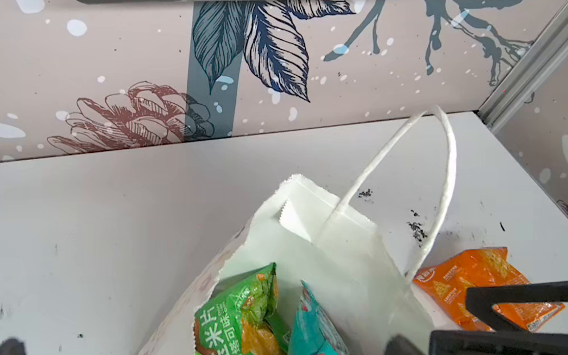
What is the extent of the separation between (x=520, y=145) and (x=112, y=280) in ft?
2.69

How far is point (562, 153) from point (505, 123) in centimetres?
11.6

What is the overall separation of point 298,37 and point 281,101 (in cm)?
11.9

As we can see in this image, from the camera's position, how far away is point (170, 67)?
534 millimetres

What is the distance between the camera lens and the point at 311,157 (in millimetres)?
689

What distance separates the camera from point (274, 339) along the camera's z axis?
15.10 inches

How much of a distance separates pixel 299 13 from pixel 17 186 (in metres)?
0.48

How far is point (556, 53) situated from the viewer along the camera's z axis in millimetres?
786

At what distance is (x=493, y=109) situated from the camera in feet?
2.96

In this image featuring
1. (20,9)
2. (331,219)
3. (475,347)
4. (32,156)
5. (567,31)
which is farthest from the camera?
(567,31)

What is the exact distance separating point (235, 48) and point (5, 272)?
42.1cm

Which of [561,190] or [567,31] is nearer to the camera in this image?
[567,31]

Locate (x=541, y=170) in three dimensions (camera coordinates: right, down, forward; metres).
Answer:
(0.477, -0.021, 0.862)

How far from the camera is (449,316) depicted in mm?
585

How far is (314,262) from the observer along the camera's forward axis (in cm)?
36.4

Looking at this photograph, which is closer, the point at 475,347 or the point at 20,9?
the point at 475,347

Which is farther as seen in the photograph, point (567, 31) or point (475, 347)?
point (567, 31)

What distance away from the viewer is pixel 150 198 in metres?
0.55

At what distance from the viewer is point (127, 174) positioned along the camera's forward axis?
0.56 meters

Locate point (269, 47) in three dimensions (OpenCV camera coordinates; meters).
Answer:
(-0.025, -0.187, 0.580)

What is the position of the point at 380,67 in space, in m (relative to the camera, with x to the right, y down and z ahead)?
(0.162, -0.183, 0.710)

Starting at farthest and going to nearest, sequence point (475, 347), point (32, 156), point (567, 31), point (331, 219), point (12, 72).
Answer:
1. point (567, 31)
2. point (32, 156)
3. point (12, 72)
4. point (331, 219)
5. point (475, 347)

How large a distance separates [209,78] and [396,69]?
34.5 cm
